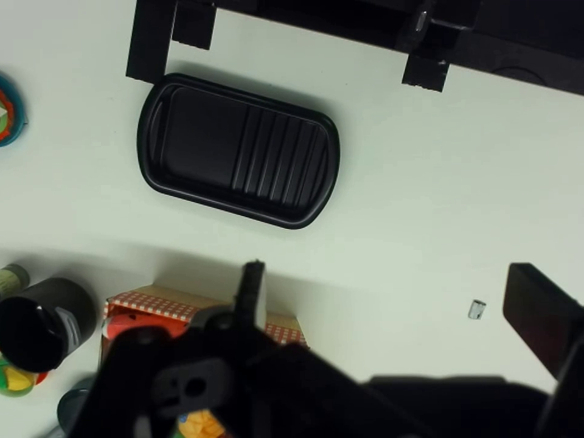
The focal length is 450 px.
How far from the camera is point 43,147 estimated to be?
612 millimetres

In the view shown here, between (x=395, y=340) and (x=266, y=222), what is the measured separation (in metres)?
0.25

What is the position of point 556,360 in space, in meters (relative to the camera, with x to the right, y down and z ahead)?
(0.077, 0.041, 0.128)

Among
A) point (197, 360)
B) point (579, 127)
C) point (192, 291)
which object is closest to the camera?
point (197, 360)

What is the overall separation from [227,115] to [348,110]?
15.4 centimetres

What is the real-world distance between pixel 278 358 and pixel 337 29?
1.690 feet

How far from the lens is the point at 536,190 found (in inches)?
22.08

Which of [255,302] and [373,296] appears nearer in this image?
[255,302]

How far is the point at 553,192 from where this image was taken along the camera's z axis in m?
0.56

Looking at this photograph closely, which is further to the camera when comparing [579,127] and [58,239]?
[58,239]

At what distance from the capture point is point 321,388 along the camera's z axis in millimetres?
85

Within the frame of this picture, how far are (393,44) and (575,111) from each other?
0.23m

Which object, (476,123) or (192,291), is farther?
(192,291)

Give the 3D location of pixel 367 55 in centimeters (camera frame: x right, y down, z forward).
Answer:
(9.1, -19.9, 54.0)

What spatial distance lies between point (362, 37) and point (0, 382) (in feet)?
2.29

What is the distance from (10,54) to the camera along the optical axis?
582 mm

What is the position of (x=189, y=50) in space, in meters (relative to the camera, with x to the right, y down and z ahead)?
(-0.128, -0.211, 0.559)

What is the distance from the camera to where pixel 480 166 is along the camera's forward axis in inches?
22.03

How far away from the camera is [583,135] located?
1.770 ft

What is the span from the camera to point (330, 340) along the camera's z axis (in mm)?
646

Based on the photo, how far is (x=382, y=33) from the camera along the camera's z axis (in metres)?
0.53

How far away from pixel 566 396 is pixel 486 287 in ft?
1.85

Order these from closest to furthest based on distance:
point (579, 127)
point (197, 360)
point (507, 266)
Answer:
point (197, 360) → point (579, 127) → point (507, 266)
